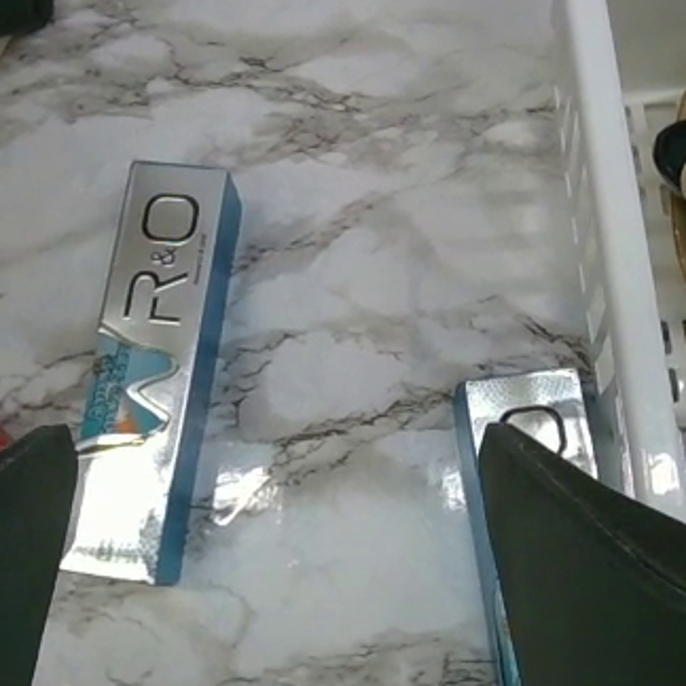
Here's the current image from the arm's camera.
how much left or right till im lined up with the silver-teal box at (153, 365)
(in mm) Left: 59 mm.
how much left or right till im lined up with the white plastic basket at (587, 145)
(in mm) Right: 85 mm.
how much left or right till im lined up with the silver-blue box at (547, 401)
(in mm) Right: 104 mm.
